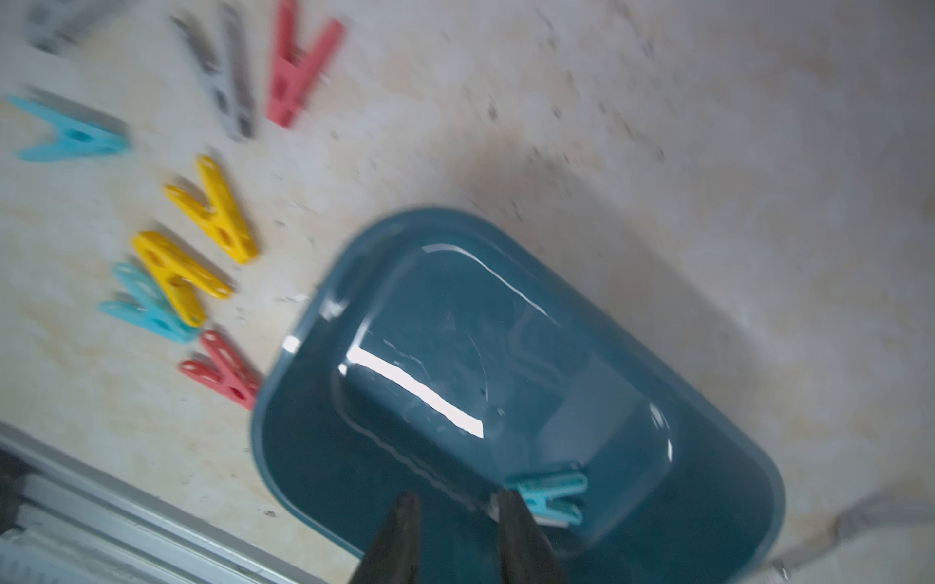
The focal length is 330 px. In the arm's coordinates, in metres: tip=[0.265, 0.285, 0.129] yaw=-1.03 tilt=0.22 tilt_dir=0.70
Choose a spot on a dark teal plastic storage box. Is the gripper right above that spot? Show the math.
Dark teal plastic storage box: at (456, 324)
Going straight down, the gripper lands at: (469, 344)
Offset right in the image ≈ -0.008 m
Offset up in the image ≈ 0.012 m
Image right, in the arm's axes = (cos(yaw), sin(yaw)) = (cos(-1.03), sin(-1.03)) = (0.515, -0.857)
Image up, in the arm's axes = (-sin(yaw), cos(yaw)) = (0.857, 0.515)
Move = offset right * image right + offset up * image up = -0.008 * (0.515, -0.857) + 0.012 * (0.857, 0.515) = (0.006, 0.013) m
New position = tip + move = (0.265, 0.285) + (0.006, 0.013) = (0.271, 0.298) m
Length of the move = sqrt(0.006^2 + 0.013^2) = 0.014 m
Lined up (within 0.02 m)? 0.014 < 0.02, so yes
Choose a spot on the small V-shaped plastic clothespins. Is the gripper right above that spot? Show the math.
Small V-shaped plastic clothespins: at (225, 230)
Going straight down, the gripper lands at: (469, 344)
Offset right in the image ≈ -0.140 m
Offset up in the image ≈ 0.064 m
Image right, in the arm's axes = (cos(yaw), sin(yaw)) = (cos(-1.03), sin(-1.03)) = (0.515, -0.857)
Image up, in the arm's axes = (-sin(yaw), cos(yaw)) = (0.857, 0.515)
Move = offset right * image right + offset up * image up = -0.140 * (0.515, -0.857) + 0.064 * (0.857, 0.515) = (-0.017, 0.153) m
New position = tip + move = (0.265, 0.285) + (-0.017, 0.153) = (0.248, 0.438) m
Length of the move = sqrt((-0.017)^2 + 0.153^2) = 0.154 m
Lined up (within 0.02 m)? 0.154 >= 0.02, so no
